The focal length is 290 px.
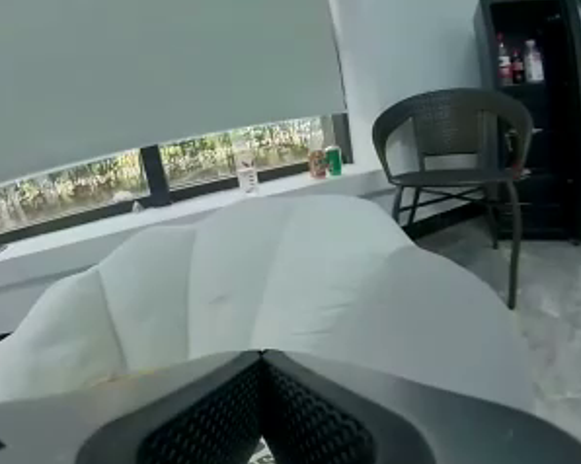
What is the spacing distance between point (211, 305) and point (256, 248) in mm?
147

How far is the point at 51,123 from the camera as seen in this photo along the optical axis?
0.923 metres

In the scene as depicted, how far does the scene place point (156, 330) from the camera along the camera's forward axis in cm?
57.6

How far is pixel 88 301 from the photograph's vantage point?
1.891 ft

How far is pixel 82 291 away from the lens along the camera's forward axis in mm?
585

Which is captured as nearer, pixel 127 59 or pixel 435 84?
pixel 127 59

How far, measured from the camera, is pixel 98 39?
0.909 m

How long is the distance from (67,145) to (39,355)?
898 millimetres

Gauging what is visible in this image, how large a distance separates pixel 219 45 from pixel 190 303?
3.523ft

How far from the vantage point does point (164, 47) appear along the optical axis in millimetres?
1019

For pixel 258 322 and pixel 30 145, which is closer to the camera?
pixel 258 322

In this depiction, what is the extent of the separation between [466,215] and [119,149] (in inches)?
74.65

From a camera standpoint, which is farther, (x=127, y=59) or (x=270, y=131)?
(x=270, y=131)

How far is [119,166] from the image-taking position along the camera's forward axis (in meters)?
1.184

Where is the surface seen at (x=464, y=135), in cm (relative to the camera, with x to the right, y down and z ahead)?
(72.6, -38.6, 110.5)

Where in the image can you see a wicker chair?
[461, 151]

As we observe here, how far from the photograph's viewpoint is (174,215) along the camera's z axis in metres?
1.019

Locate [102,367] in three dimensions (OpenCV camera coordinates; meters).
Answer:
(-0.370, 0.279, 0.504)

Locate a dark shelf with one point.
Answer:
(539,100)
